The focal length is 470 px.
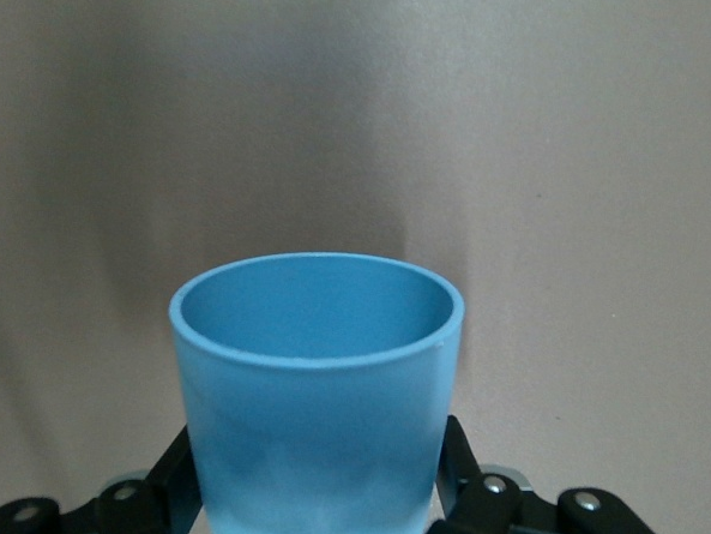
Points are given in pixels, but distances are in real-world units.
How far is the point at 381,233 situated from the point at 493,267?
44 mm

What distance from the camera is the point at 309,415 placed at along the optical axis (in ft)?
0.343

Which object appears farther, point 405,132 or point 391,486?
point 405,132

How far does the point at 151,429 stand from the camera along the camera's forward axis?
17.8 cm

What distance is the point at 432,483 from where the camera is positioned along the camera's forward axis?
13.4cm

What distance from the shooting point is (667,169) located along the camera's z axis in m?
0.175

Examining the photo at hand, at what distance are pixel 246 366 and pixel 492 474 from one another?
0.221 feet

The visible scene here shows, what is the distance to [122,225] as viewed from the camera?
0.566ft

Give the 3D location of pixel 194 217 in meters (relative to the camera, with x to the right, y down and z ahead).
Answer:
(-0.060, -0.018, 0.173)

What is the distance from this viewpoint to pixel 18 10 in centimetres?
16.8

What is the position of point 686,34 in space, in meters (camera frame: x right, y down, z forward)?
(0.121, -0.085, 0.170)

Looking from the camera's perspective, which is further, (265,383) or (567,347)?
(567,347)

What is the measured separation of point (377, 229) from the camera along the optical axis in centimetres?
17.5

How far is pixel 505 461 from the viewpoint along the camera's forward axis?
18.2 centimetres

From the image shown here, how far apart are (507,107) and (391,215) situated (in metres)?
0.059

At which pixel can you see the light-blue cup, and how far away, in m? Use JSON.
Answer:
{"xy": [314, 376], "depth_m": 0.101}
